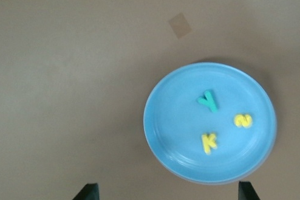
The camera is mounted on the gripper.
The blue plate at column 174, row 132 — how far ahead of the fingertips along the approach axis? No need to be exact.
9 inches
